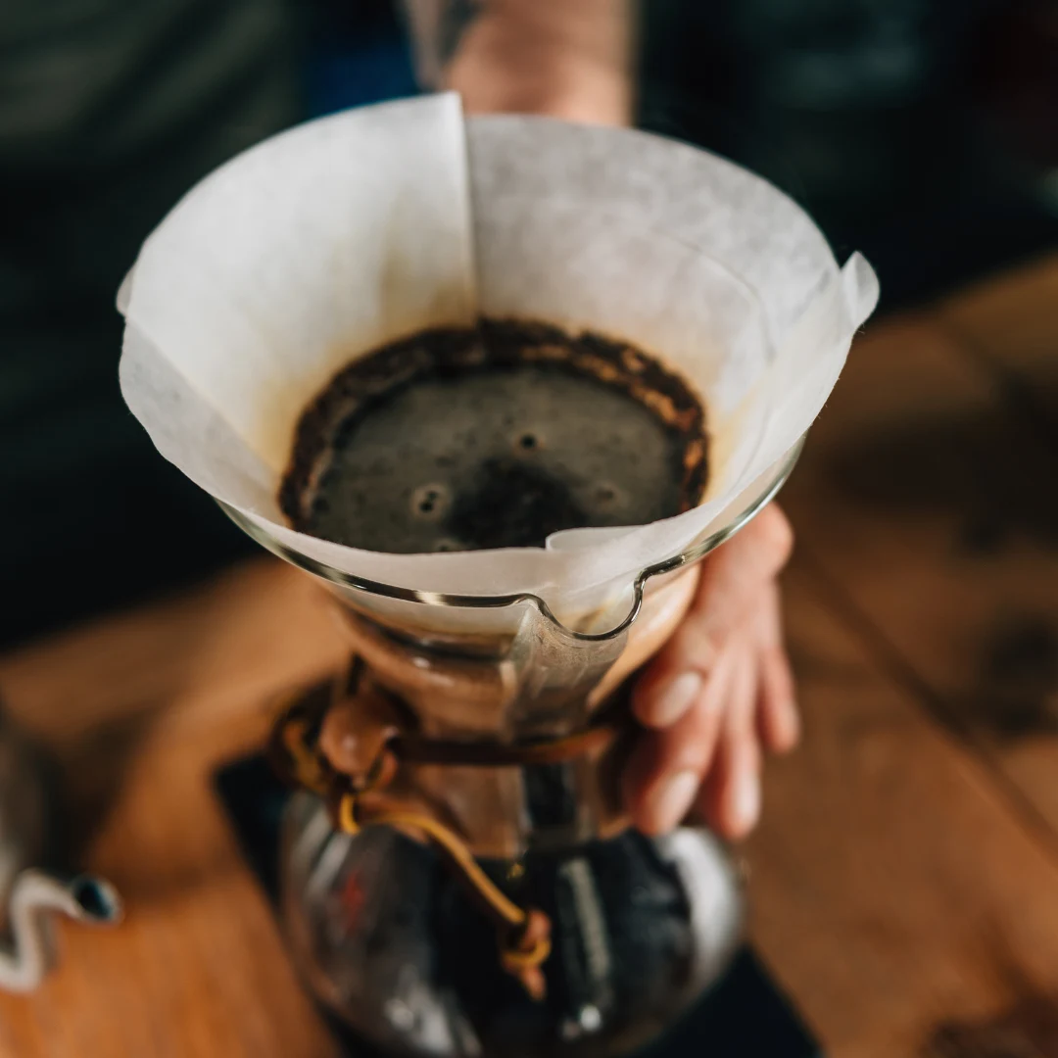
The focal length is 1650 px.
How long is the white paper filter please? Round it.
around 0.16 m
Checking: how far is the white paper filter from my camera right now? Round it.
around 0.36 m
